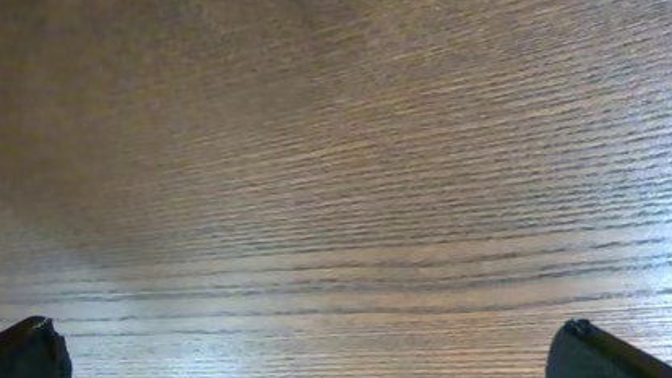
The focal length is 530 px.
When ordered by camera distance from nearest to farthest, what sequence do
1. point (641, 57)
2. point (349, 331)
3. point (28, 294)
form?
1. point (641, 57)
2. point (349, 331)
3. point (28, 294)

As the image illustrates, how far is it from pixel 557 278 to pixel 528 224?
0.071ft

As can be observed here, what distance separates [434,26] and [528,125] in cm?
4.1

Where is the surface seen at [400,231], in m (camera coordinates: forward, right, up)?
(0.186, 0.022, -0.014)

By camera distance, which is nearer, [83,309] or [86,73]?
[86,73]

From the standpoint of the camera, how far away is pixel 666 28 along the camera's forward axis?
0.140 m

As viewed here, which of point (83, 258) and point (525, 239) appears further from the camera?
point (83, 258)

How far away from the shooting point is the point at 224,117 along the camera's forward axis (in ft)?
0.604

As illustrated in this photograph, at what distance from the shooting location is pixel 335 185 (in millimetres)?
185

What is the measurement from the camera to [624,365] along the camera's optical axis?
79 mm

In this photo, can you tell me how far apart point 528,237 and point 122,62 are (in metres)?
0.153

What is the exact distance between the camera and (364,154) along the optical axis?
0.177m

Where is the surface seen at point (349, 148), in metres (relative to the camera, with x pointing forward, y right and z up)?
(0.178, 0.004, 0.014)

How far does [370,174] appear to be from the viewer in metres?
0.180

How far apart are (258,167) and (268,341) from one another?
79 millimetres

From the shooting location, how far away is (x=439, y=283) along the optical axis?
7.52 inches

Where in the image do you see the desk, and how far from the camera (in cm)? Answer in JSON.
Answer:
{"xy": [310, 107], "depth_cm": 17.5}

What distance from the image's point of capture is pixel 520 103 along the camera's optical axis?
0.517 ft
